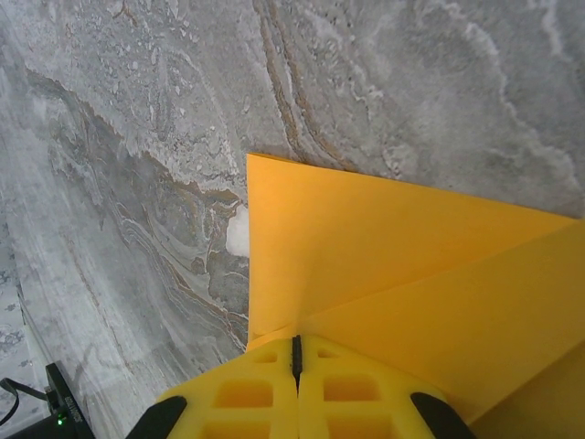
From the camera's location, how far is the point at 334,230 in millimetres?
79

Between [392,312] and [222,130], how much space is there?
6.7cm

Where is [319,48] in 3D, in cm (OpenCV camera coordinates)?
(0.5, -3.5, 7.3)

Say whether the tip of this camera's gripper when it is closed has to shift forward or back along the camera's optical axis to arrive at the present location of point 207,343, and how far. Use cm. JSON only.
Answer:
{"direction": "forward", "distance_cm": 4.3}

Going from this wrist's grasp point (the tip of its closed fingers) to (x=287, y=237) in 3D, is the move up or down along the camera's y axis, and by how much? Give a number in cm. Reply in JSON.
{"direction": "up", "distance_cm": 3.1}

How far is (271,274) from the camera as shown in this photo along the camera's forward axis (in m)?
0.097

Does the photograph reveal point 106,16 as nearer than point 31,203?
Yes

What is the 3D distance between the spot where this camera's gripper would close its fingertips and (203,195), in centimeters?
5.8

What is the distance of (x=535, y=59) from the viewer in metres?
0.049

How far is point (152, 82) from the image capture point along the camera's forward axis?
0.125 metres

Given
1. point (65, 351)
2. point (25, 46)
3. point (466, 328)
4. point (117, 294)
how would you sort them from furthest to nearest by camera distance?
point (65, 351)
point (25, 46)
point (117, 294)
point (466, 328)

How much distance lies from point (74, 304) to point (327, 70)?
12.00 inches

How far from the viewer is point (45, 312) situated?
420 millimetres

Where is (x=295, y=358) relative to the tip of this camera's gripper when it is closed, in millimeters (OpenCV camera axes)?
(-1, -5, -16)

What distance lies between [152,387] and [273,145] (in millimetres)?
169

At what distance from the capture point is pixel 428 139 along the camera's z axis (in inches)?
2.42

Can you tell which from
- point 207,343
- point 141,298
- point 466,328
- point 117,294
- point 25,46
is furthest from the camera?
point 25,46

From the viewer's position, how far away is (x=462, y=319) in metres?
0.062

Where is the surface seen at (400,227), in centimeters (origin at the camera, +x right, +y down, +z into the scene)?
(2.0, 0.1, 6.7)

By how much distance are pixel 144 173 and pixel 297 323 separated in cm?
9.2

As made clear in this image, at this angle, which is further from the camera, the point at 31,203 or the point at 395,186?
the point at 31,203

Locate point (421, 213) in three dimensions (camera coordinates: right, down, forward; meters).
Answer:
(0.023, -0.001, 0.064)

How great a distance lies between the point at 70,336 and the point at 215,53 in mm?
339

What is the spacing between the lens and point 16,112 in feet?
0.989

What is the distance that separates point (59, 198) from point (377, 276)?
0.260 meters

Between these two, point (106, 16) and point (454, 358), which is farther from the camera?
point (106, 16)

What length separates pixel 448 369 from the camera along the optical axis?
66 mm
